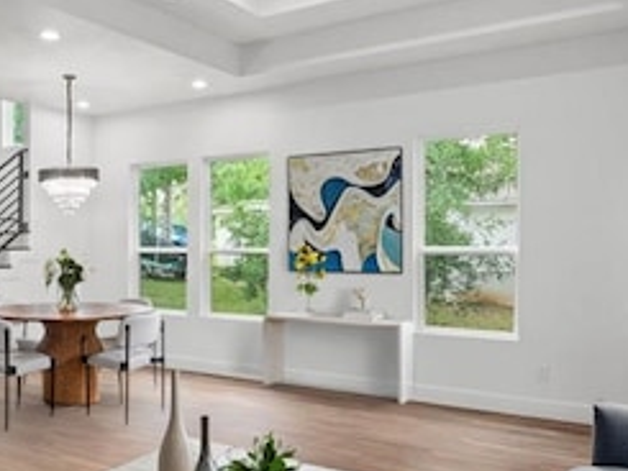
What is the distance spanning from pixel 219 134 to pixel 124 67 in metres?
1.62

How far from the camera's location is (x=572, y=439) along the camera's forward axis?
538 cm

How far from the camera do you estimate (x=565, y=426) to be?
5735 mm

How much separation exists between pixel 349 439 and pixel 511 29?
119 inches

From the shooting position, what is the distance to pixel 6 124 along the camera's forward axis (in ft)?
26.9

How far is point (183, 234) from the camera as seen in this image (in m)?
7.86

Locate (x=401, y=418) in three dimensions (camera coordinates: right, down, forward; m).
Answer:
(0.60, 1.35, 5.77)

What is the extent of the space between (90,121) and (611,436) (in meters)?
6.65

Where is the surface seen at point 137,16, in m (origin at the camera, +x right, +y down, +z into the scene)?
(-1.25, -1.53, 5.05)

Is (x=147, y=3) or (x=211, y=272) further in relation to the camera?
(x=211, y=272)

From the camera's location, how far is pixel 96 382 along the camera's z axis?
5.93 m

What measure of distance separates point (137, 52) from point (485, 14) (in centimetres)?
250

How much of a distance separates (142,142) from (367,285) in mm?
3011

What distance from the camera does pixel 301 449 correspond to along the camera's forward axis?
487 centimetres

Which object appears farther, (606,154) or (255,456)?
(606,154)

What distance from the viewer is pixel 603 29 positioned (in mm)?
5601

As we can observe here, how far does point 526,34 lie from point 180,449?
446cm

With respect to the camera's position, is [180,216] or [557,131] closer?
[557,131]

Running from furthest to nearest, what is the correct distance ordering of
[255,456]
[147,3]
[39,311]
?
1. [39,311]
2. [147,3]
3. [255,456]

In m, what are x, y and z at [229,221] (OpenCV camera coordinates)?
(-0.89, -0.15, 7.59)

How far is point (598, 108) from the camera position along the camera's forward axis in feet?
18.9

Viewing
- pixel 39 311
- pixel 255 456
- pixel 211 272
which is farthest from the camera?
pixel 211 272

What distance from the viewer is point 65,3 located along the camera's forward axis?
4.42 m
